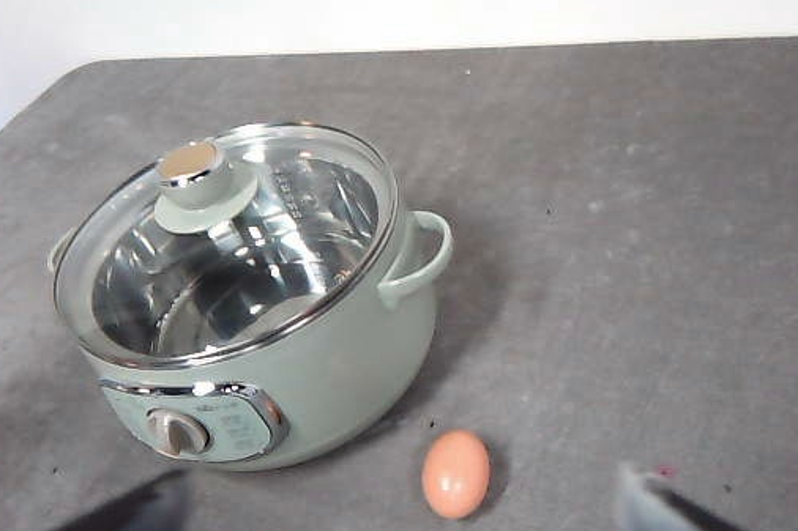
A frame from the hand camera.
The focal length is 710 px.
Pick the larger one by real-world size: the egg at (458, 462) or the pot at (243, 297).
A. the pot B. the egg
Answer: A
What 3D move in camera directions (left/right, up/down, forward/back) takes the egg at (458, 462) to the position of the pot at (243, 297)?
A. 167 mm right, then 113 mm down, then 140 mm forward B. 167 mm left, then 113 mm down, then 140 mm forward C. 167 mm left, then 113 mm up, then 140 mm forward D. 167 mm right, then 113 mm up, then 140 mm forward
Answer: C
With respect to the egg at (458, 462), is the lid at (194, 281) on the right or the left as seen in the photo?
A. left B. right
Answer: A
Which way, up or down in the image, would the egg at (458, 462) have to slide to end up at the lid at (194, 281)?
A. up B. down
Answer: A
